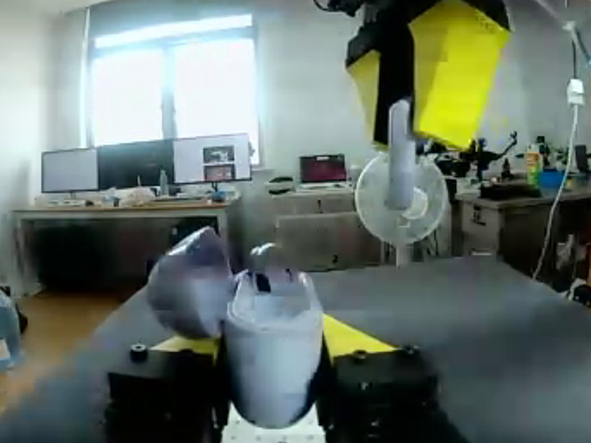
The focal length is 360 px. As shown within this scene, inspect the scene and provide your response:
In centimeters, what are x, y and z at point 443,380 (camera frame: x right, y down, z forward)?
(14.5, 15.8, 31.1)

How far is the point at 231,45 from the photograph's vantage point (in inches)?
108.75

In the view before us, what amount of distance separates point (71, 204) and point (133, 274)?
87.9 cm

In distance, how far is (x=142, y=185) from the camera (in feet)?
8.33

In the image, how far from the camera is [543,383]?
0.26 meters

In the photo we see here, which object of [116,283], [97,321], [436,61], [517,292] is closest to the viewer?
[436,61]

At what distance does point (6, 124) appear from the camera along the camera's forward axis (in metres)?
2.08

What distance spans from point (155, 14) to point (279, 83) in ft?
4.30

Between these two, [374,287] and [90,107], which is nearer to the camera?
[374,287]

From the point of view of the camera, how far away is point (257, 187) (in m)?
2.67

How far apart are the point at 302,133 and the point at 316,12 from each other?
1.02 metres

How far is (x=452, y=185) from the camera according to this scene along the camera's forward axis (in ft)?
5.82

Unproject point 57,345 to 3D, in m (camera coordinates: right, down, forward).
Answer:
(-1.352, 0.768, 1.694)

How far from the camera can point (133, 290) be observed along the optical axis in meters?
2.65

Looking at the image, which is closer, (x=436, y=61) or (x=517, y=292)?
(x=436, y=61)

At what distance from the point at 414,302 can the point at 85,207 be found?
2338 mm

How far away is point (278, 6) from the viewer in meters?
2.60
